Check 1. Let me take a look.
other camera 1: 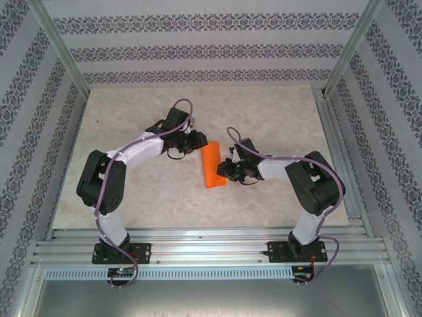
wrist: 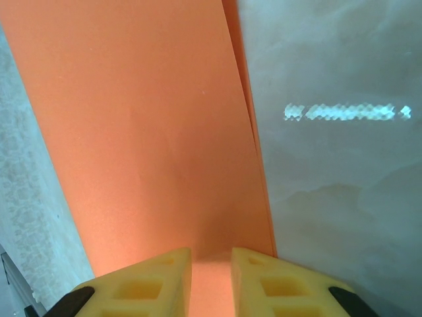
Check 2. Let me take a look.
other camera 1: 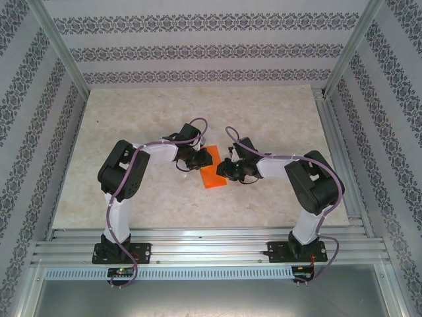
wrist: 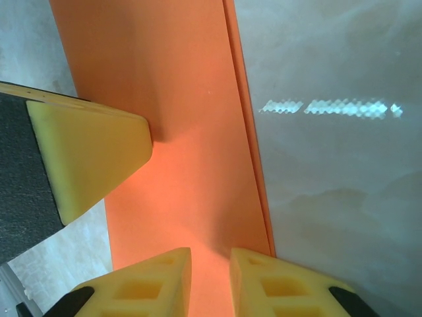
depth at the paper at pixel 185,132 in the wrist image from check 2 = 0.095 metres
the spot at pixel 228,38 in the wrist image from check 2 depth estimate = 0.076 metres
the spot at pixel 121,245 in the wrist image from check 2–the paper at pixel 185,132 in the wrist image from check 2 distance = 0.090 metres
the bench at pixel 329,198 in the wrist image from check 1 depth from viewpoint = 0.067 metres
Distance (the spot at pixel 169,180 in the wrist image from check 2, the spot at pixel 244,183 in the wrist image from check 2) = 0.037 metres
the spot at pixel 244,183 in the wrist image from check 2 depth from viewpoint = 0.083 metres
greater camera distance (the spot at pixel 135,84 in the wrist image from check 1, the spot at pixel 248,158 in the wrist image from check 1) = the spot at pixel 135,84 in the wrist image from check 1
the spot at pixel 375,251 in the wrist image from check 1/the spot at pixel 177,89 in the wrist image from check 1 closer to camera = the spot at pixel 375,251 in the wrist image from check 1
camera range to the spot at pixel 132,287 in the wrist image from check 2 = 0.070 metres
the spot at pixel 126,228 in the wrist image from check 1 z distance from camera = 0.136 metres
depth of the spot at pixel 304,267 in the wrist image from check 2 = 0.076 metres
